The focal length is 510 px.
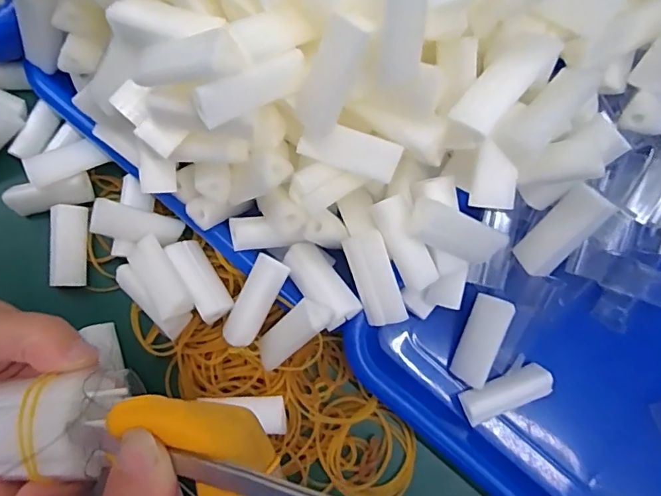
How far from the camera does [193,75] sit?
0.607ft

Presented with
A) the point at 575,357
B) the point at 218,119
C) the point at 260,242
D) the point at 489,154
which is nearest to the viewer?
the point at 218,119

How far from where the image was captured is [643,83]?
241 millimetres

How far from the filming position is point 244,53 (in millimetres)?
190

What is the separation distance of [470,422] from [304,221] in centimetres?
13.9

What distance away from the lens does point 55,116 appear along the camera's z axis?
28.9 centimetres

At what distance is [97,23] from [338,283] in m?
0.17

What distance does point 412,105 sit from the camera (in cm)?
22.2

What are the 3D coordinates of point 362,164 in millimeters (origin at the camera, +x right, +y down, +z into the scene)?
(14, -38, 229)

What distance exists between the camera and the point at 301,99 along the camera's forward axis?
8.42 inches

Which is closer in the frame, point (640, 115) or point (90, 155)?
point (640, 115)

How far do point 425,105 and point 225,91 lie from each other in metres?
0.09

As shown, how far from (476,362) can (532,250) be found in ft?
0.21

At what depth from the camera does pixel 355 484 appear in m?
0.28

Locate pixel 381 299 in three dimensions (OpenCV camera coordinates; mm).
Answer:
(24, 25, 249)

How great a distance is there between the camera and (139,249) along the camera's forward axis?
266 millimetres

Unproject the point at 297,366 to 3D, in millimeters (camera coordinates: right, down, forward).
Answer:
(-18, 62, 264)

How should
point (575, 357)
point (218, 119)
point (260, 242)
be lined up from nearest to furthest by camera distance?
point (218, 119) → point (260, 242) → point (575, 357)

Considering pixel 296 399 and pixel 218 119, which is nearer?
pixel 218 119

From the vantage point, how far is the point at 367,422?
0.940 feet

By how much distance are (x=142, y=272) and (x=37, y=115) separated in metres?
0.12

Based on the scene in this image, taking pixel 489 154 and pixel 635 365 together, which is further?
pixel 635 365

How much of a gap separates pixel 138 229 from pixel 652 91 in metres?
0.26
